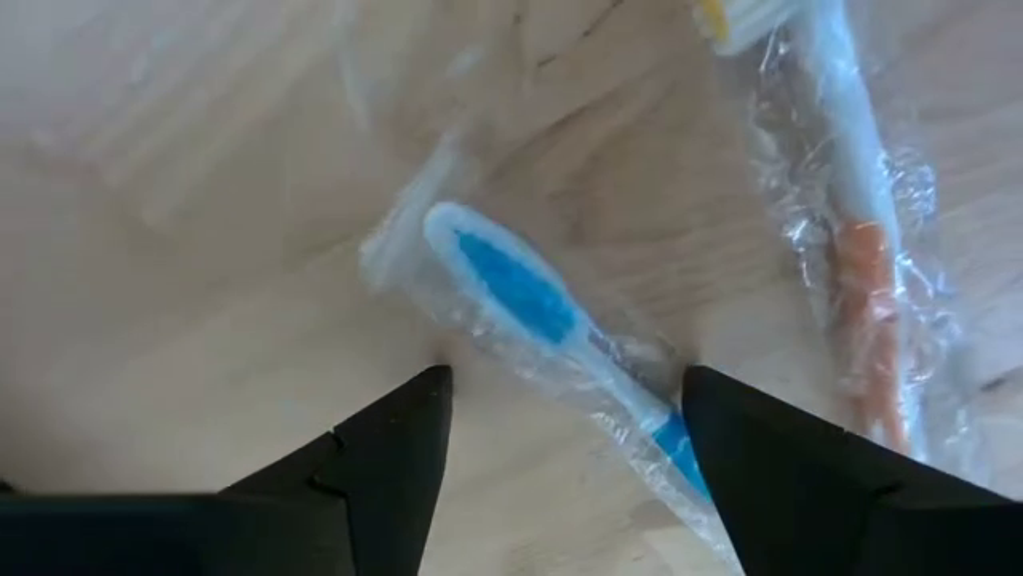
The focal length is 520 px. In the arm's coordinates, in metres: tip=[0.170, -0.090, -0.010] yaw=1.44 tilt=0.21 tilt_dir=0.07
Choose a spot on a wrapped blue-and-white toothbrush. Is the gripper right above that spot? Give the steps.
Wrapped blue-and-white toothbrush: pixel (520, 304)
Going straight down, the gripper lands at: (561, 370)
Error right in the image ≈ -0.008 m
Error up in the image ≈ 0.017 m
Image right, in the arm's axes = (cos(yaw), sin(yaw)) = (cos(1.44), sin(1.44)) = (0.130, 0.991)
Image up, in the arm's axes = (-sin(yaw), cos(yaw)) = (-0.991, 0.130)
Move = error right × image right + error up × image up = -0.008 × (0.130, 0.991) + 0.017 × (-0.991, 0.130) = (-0.018, -0.006) m
Goal = tip + move = (0.170, -0.090) + (-0.018, -0.006) = (0.152, -0.096) m
Length of the move = √((-0.018)² + (-0.006)²) = 0.019 m
Lined up (within 0.02 m)? 0.019 < 0.02, so yes
